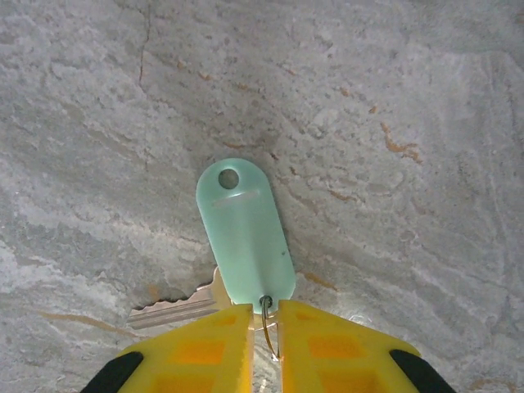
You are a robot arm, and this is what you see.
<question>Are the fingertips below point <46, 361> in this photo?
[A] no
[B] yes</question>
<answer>[A] no</answer>
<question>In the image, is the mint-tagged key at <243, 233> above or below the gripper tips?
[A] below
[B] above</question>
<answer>[B] above</answer>
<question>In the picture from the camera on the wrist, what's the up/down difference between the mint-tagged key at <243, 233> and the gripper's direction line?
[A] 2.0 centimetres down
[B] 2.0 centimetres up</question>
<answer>[B] 2.0 centimetres up</answer>
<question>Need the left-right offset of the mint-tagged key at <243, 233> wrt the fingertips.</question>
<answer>0.7 centimetres to the left</answer>
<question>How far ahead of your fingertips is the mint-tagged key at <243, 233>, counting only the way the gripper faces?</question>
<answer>1.4 centimetres</answer>
